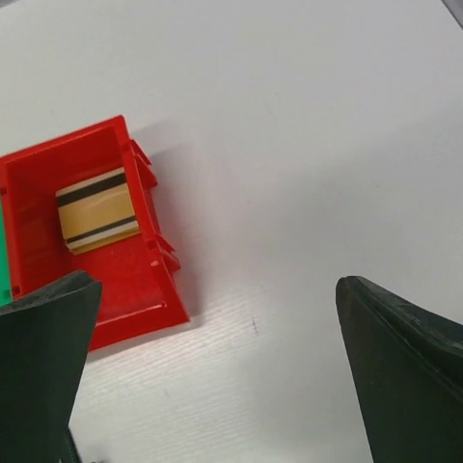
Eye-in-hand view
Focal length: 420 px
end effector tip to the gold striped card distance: 276 millimetres.
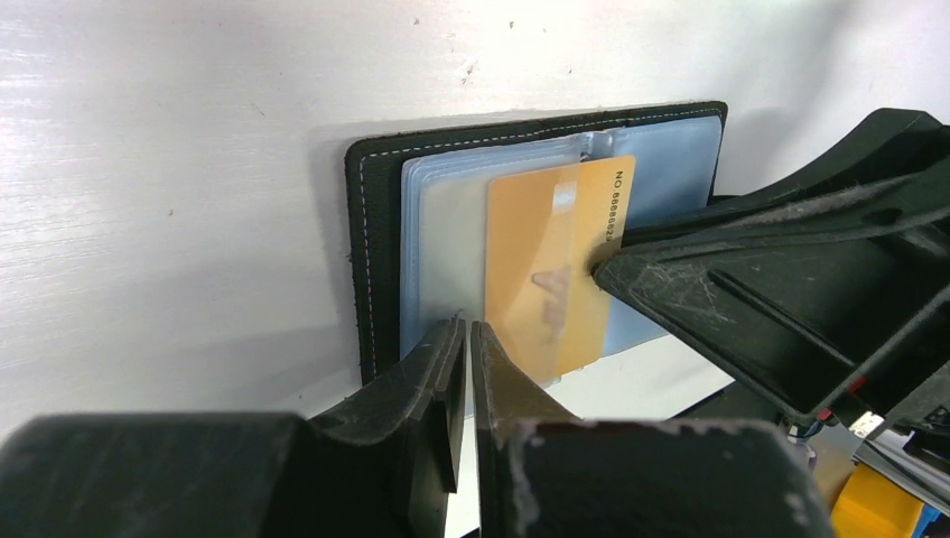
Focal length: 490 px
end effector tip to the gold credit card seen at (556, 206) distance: 47 millimetres.
